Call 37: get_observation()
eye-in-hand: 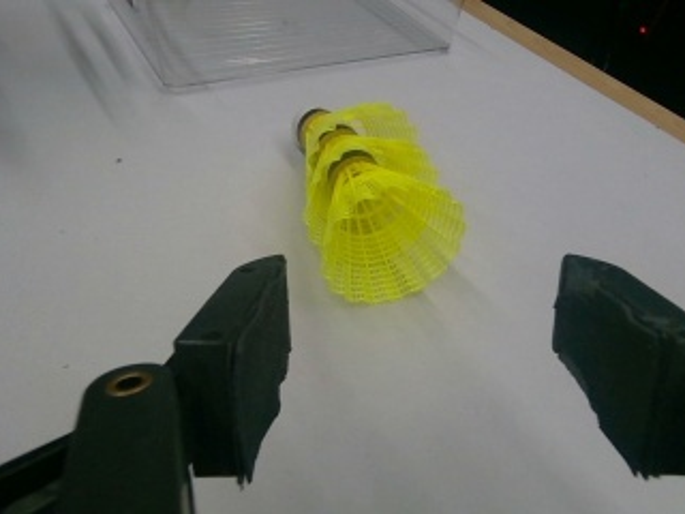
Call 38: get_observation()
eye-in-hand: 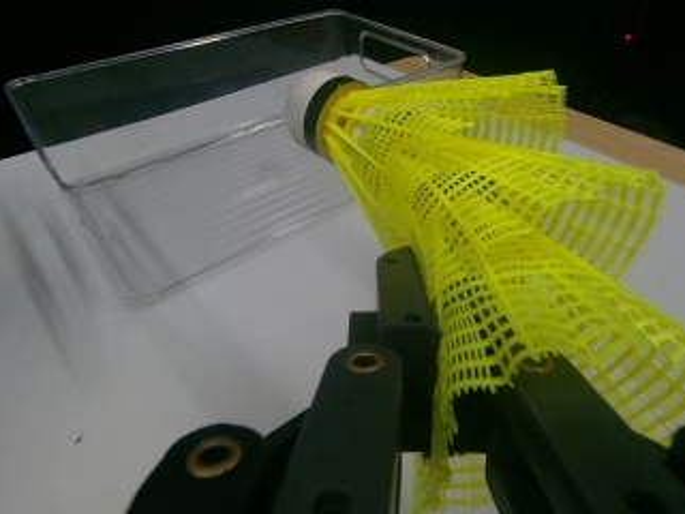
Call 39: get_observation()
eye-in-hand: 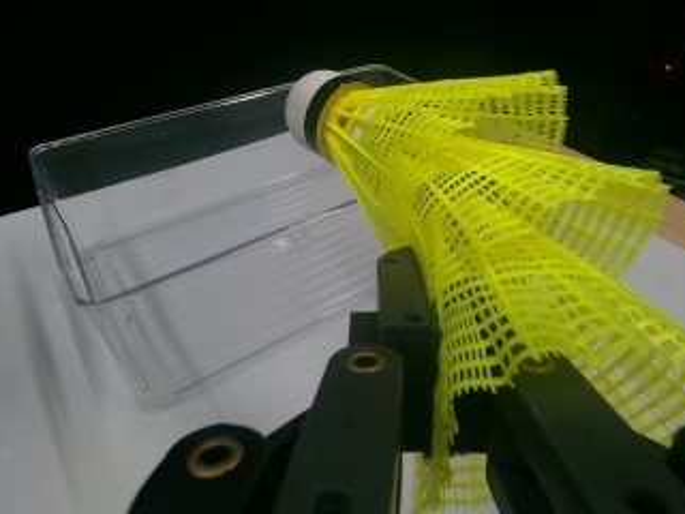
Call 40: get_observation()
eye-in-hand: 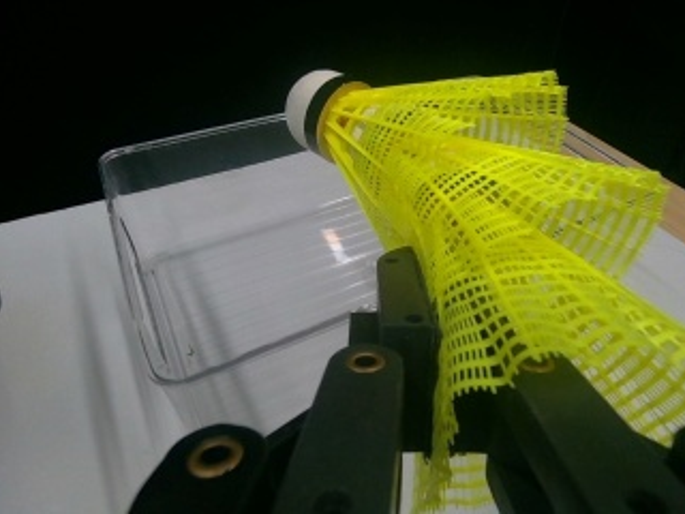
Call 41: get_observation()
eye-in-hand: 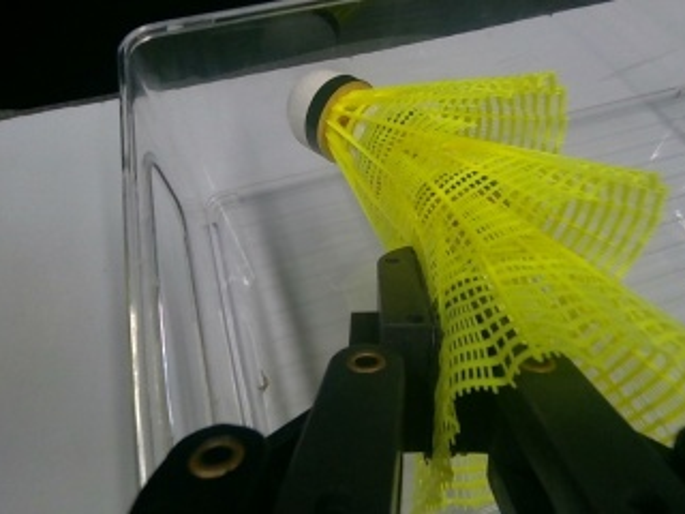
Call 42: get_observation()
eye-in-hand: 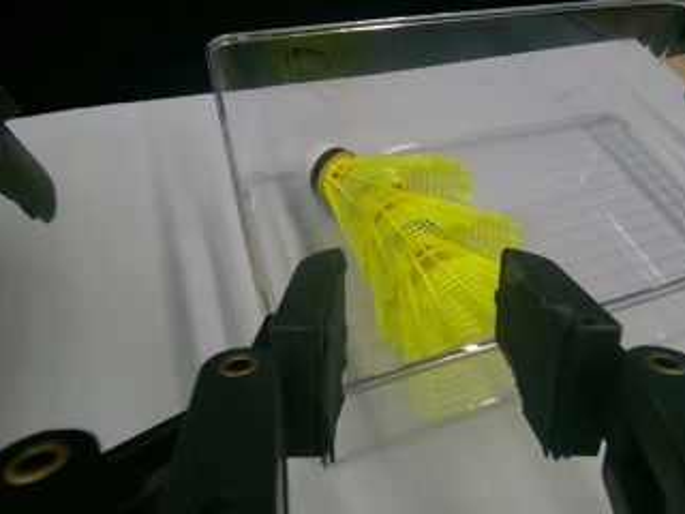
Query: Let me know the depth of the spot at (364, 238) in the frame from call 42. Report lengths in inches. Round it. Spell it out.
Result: Seven inches.
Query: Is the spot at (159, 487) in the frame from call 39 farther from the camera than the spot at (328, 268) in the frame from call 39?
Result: No.
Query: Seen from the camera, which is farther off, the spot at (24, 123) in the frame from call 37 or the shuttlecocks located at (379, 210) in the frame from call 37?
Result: The spot at (24, 123) in the frame from call 37.
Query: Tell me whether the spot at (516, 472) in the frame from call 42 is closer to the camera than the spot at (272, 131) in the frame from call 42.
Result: Yes.
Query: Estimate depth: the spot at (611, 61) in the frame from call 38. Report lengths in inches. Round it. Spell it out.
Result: Sixty-two inches.
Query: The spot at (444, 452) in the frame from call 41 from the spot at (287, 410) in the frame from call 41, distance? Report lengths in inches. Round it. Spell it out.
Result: Three inches.
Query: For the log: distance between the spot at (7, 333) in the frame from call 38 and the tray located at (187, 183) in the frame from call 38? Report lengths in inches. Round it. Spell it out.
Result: Five inches.
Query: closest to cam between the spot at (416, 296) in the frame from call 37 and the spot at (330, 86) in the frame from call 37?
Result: The spot at (416, 296) in the frame from call 37.
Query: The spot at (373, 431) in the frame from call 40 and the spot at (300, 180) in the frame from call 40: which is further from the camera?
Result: The spot at (300, 180) in the frame from call 40.
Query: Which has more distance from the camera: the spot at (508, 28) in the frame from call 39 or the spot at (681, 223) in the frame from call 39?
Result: The spot at (508, 28) in the frame from call 39.
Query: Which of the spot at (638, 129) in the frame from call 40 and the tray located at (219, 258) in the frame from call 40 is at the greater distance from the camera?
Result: The spot at (638, 129) in the frame from call 40.
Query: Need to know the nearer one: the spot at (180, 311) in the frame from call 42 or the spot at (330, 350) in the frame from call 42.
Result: The spot at (330, 350) in the frame from call 42.
